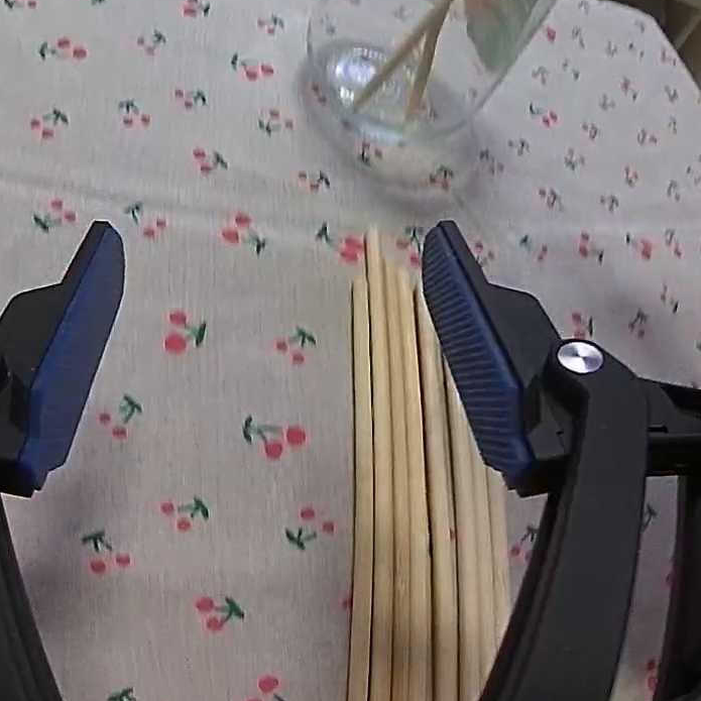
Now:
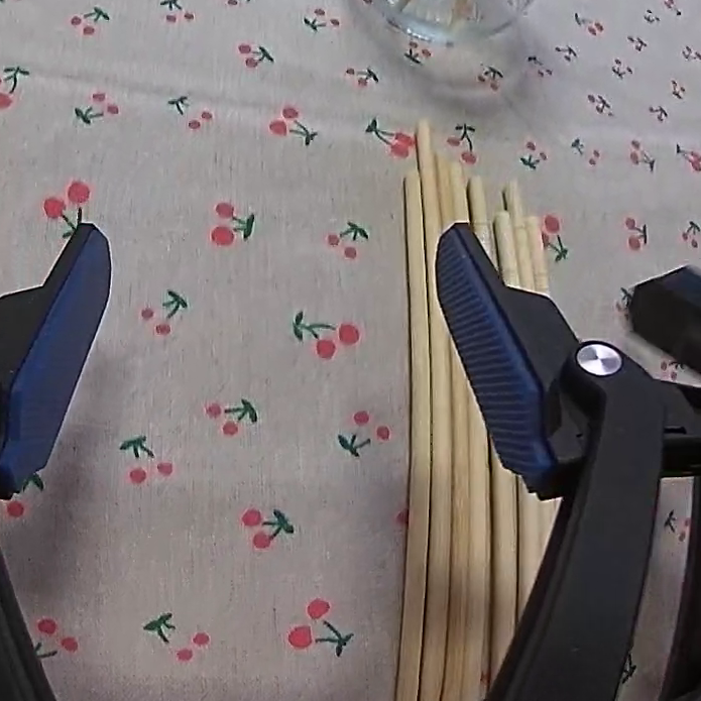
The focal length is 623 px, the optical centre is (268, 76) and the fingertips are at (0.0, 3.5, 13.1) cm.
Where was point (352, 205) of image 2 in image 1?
[300, 311]
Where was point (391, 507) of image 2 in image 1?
[336, 594]
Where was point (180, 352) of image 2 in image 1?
[135, 454]
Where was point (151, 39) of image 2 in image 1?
[108, 143]
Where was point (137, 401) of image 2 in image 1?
[96, 500]
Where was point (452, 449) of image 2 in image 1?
[394, 537]
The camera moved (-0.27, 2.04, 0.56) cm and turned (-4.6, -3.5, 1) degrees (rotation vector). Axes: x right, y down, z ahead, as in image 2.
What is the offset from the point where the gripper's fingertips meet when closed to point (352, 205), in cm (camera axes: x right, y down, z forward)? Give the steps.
In image 1: (300, 311)
Lens distortion: too large to triangulate
Depth by eye ≈ 19.2 cm
Right of the camera = (x - centre x) * depth / focal length = (352 - 268) * 19.2 / 623 = 2.6 cm
Down from the camera = (y - centre y) * depth / focal length = (205 - 76) * 19.2 / 623 = 4.0 cm
Offset = (right, down, depth) - fingertips = (2.6, 4.0, 19.2) - (0.0, 3.5, 13.1) = (2.6, 0.5, 6.1) cm
Between the fingers? no
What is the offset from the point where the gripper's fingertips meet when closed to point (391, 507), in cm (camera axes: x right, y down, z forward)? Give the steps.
In image 1: (336, 594)
Lens distortion: too large to triangulate
Depth by eye ≈ 13.0 cm
Right of the camera ≈ 3.2 cm
Down from the camera ≈ 11.1 cm
Offset = (right, down, depth) - fingertips = (3.2, 11.1, 13.0) - (0.0, 3.5, 13.1) = (3.2, 7.6, -0.1) cm
Between the fingers? no
